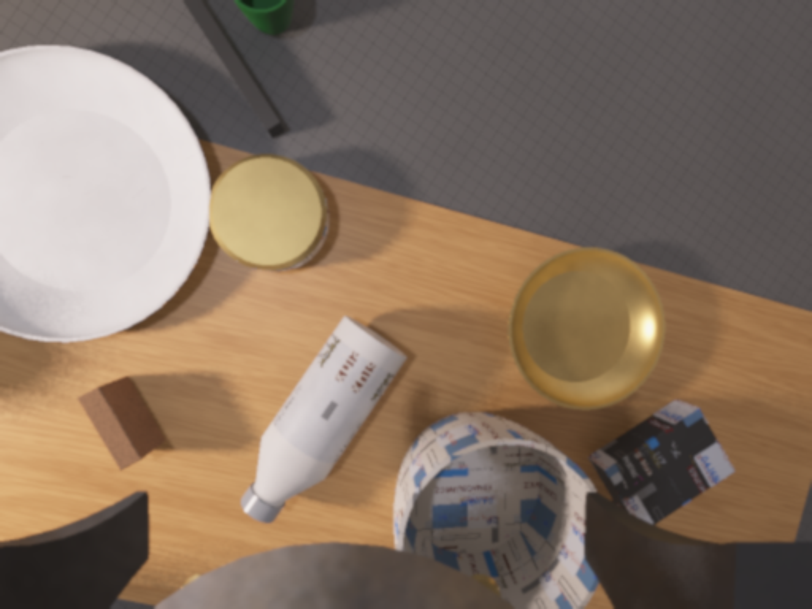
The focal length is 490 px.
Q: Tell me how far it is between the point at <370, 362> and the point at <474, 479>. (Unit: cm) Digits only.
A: 14.9
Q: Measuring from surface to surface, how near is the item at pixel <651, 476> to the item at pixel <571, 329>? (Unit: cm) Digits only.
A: 3.8
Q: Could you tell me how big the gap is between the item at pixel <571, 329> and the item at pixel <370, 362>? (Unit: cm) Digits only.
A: 8.1
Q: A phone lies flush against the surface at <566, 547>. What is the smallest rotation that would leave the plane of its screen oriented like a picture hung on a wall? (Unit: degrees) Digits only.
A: 3
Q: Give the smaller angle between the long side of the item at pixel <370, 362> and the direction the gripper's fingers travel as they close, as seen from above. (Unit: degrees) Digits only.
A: 56
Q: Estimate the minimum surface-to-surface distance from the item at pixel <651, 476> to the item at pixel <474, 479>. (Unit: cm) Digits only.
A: 3.7
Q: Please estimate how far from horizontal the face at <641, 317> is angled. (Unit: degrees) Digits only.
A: 44
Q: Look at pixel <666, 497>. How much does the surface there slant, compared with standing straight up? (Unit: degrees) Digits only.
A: 90
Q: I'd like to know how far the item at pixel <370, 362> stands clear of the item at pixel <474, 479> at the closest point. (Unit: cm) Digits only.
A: 4.4
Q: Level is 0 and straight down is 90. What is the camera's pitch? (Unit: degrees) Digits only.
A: 84
